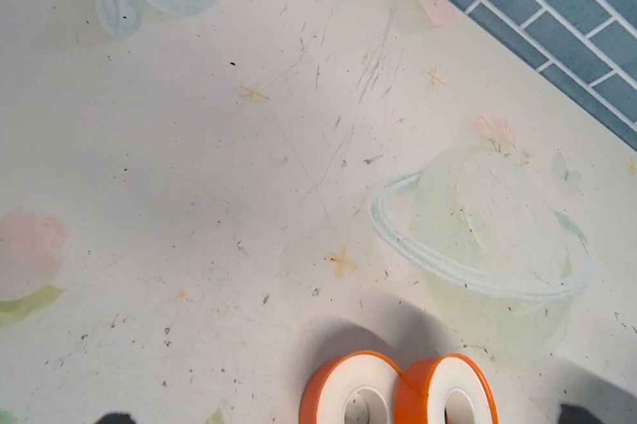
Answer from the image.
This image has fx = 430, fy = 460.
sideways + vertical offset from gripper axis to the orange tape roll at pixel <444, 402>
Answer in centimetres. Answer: right: 6.4 centimetres, down: 15.5 centimetres
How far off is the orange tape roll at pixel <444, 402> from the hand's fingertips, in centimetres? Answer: 20.4 centimetres
